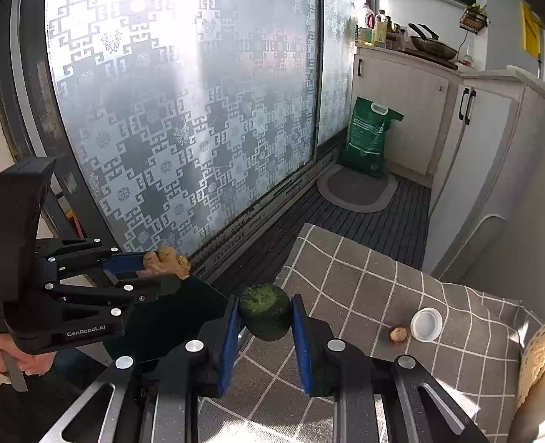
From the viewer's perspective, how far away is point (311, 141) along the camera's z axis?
1.004 meters

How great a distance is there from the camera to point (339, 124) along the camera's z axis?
1.341 m

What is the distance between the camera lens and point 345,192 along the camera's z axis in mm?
1109

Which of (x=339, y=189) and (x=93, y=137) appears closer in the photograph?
(x=93, y=137)

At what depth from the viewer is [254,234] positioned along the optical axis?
85.2cm

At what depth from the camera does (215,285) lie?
2.368 ft

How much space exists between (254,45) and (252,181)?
430 mm

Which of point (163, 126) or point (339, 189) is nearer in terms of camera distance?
point (163, 126)

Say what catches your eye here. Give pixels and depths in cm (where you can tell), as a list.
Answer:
- dark green cucumber stub (264,311): 10.6 cm
- bin (173,319): 47.6 cm
- checked grey tablecloth (361,288): 20.0 cm
- patterned glass door (188,115)
- white cap (425,323): 16.6 cm
- small brown nut (397,333): 16.5 cm

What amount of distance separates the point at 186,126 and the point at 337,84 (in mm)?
988

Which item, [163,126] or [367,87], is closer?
[163,126]

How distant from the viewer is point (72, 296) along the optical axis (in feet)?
0.346

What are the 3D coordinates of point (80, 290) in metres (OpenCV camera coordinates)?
(-0.126, 0.043, 0.112)

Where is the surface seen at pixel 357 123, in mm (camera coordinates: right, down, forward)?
(468, -548, 1169)

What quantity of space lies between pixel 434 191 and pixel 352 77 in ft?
2.477

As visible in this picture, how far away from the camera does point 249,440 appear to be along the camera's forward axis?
10.1cm

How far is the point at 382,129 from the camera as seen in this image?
111.1 cm

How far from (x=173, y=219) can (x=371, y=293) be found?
0.475 meters
